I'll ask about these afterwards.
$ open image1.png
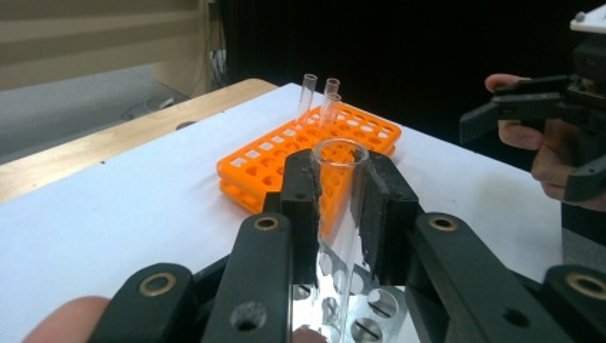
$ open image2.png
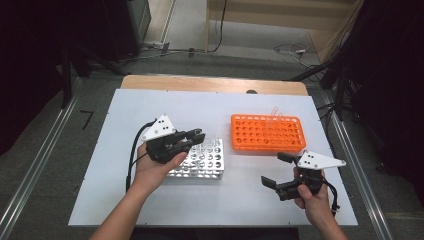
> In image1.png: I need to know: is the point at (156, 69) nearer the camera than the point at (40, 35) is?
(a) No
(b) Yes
a
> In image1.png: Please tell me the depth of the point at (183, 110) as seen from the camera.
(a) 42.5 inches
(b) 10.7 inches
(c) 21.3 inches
c
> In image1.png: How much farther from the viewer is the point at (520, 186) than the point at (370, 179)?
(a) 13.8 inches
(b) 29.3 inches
a
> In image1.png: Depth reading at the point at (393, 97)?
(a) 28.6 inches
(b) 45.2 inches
b
